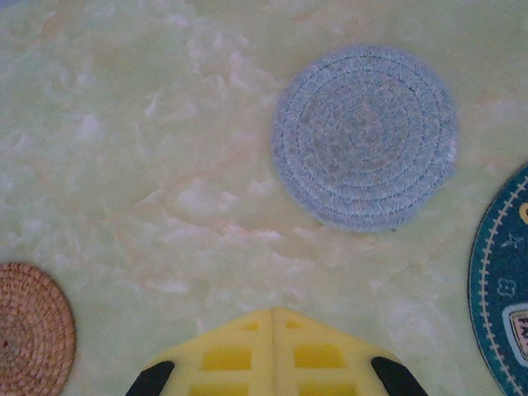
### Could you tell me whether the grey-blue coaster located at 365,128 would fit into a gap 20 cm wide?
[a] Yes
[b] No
a

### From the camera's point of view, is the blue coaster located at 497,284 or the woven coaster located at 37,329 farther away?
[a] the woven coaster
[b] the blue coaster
a

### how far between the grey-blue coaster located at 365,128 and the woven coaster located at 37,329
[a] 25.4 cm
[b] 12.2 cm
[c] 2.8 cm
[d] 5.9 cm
a

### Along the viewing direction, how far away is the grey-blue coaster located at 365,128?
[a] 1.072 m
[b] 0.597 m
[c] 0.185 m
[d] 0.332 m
c

